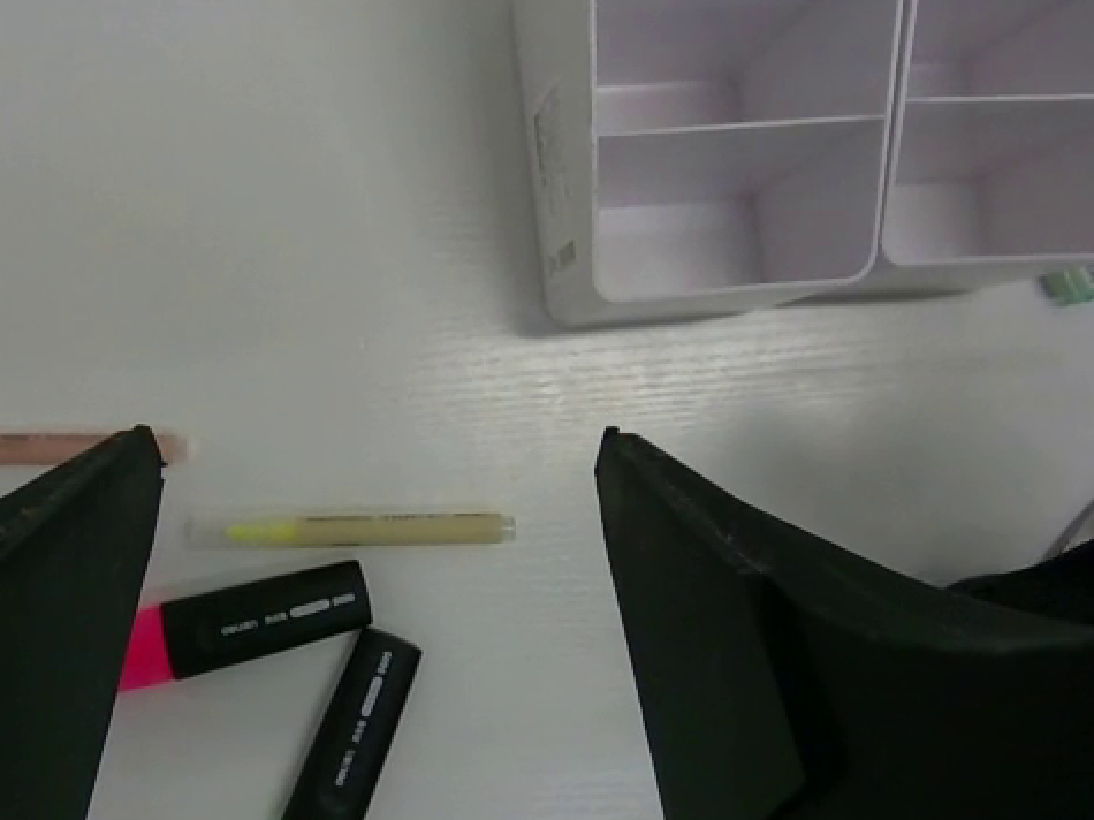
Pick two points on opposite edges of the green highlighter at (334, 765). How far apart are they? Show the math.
True size ≈ 2.6 cm
Edge pixels: (307, 756), (377, 781)
Size in the image = sqrt((377 - 307)^2 + (781 - 756)^2) = 74 px
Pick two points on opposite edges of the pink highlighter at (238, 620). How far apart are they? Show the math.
True size ≈ 2.6 cm
Edge pixels: (231, 589), (249, 660)
Size in the image = sqrt((249 - 231)^2 + (660 - 589)^2) = 73 px
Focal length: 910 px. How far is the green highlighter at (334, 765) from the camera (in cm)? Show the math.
Distance from the camera = focal length * true size / size in the image = 910 * 2.6 / 74 = 32.0 cm
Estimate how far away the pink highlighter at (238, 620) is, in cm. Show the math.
Distance from the camera = focal length * true size / size in the image = 910 * 2.6 / 73 = 32.4 cm
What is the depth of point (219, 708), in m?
0.327
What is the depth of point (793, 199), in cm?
33.0
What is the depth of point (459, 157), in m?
0.359
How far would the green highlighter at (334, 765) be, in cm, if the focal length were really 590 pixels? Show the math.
Distance from the camera = focal length * true size / size in the image = 590 * 2.6 / 74 = 20.7 cm
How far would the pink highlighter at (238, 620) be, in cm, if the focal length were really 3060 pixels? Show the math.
Distance from the camera = focal length * true size / size in the image = 3060 * 2.6 / 73 = 109.0 cm
